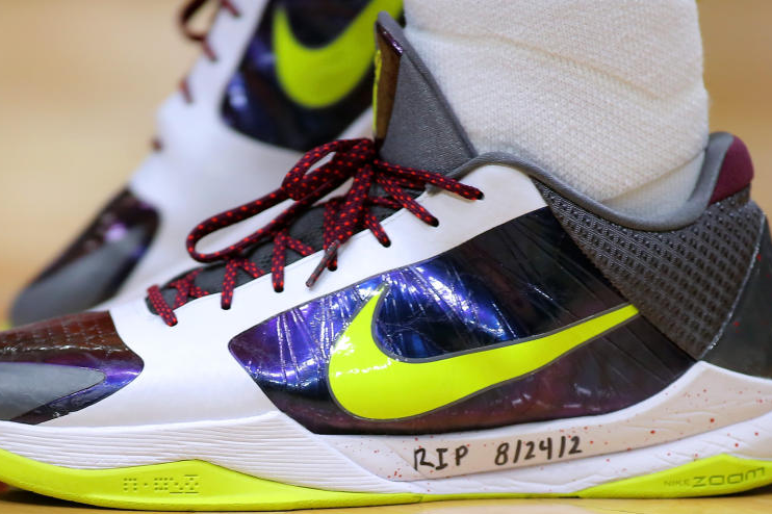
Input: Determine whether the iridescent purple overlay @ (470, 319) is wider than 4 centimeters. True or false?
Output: true
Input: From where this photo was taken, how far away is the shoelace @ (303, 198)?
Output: 61.5 centimeters
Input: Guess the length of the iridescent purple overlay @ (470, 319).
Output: 15.6 centimeters
